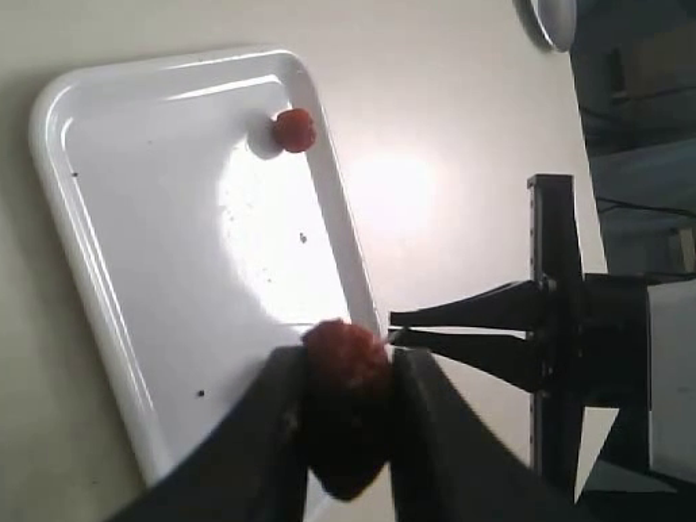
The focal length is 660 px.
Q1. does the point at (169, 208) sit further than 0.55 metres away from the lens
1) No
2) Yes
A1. 1

